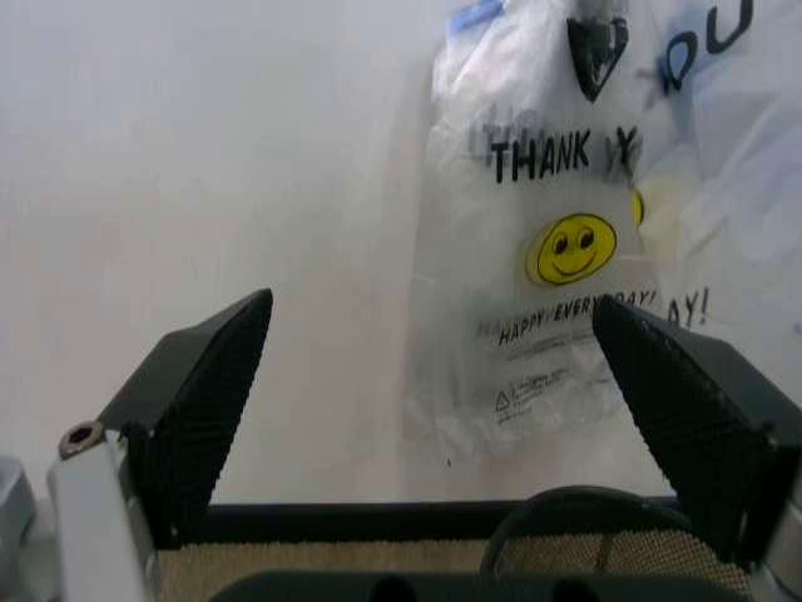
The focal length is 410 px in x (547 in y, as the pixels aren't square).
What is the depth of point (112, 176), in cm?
42.6
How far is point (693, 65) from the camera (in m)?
0.448
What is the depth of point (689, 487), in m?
0.087
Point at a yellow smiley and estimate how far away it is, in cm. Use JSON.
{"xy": [578, 245], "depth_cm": 46.9}
